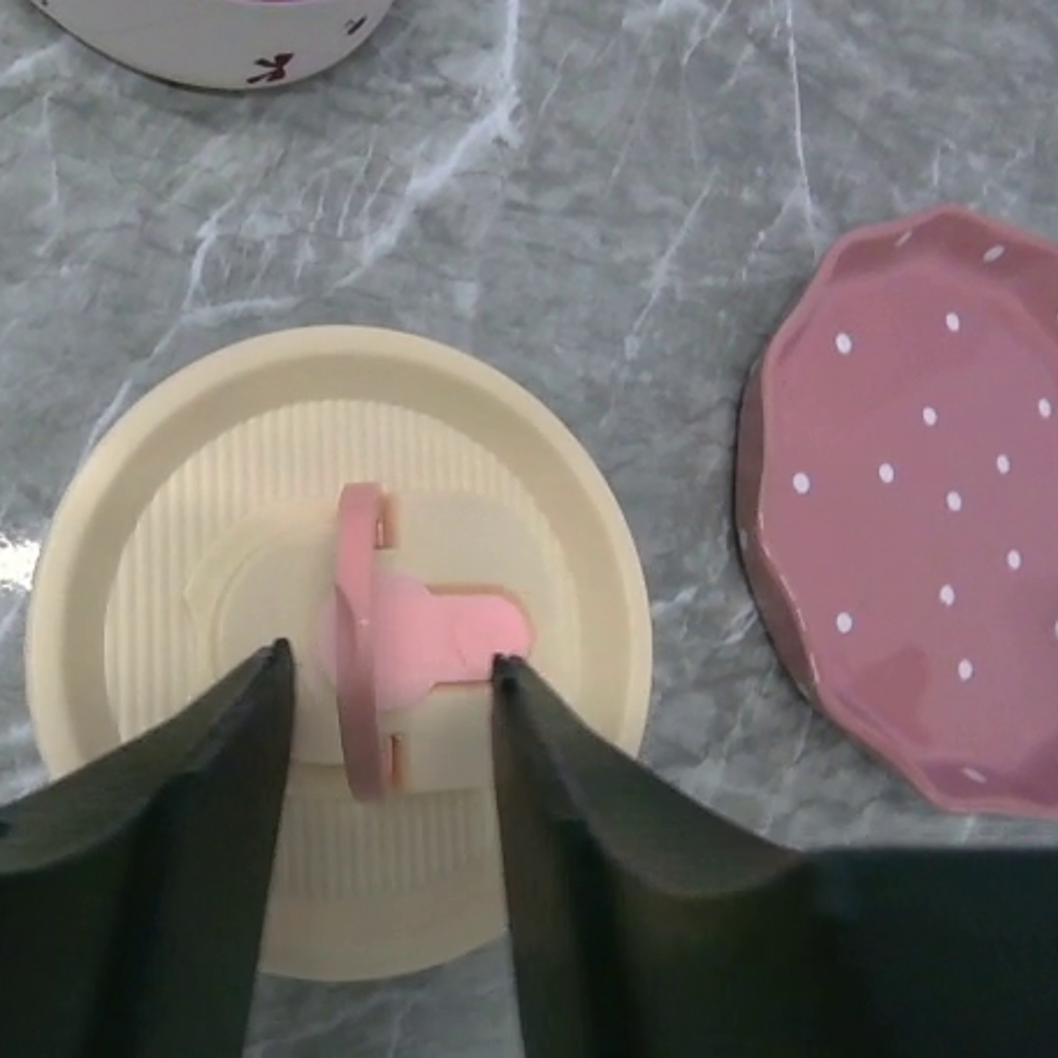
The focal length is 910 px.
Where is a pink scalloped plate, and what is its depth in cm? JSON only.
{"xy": [952, 509], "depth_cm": 29.6}
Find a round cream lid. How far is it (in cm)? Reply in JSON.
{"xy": [189, 555], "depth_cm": 15.9}
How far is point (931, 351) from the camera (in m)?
0.302
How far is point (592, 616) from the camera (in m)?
0.179
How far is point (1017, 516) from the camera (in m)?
0.307
